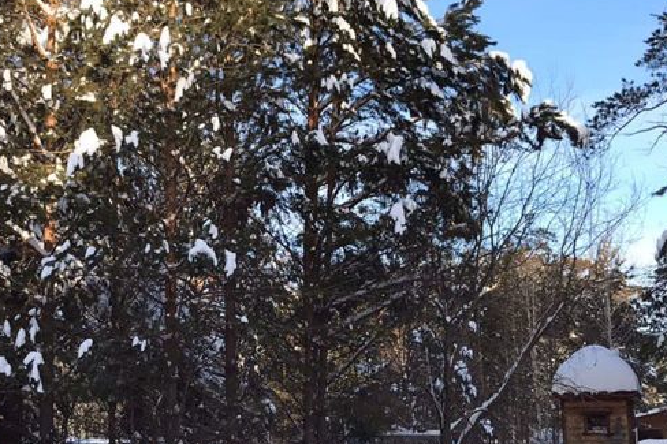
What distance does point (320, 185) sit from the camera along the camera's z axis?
12.9 m

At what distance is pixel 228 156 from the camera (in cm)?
1182

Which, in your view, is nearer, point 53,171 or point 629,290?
point 53,171

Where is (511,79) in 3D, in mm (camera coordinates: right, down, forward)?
(2733, -2192, 13441)

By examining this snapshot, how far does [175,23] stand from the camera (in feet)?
38.3

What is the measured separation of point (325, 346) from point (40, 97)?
228 inches

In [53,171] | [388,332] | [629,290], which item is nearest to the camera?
[53,171]

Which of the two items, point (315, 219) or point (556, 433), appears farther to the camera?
point (556, 433)

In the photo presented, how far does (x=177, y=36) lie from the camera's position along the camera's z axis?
38.3 feet

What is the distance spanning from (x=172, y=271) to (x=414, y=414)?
6931 millimetres

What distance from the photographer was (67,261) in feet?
35.0

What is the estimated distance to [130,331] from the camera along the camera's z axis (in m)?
10.9

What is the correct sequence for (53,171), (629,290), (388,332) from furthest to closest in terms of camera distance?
(629,290) > (388,332) > (53,171)

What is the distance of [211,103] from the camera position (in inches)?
486

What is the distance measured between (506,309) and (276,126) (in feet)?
29.3

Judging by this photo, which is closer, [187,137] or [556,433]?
[187,137]

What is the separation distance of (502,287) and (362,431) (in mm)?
3802

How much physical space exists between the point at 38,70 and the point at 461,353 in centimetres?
821

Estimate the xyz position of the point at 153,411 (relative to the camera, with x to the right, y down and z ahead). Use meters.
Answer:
(-2.55, 2.70, 11.26)

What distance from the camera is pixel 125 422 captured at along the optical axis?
12.0 m

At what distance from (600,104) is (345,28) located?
16.5 feet

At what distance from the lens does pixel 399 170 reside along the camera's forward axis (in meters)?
12.6

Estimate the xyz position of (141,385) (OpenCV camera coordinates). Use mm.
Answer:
(-2685, 2296, 11082)
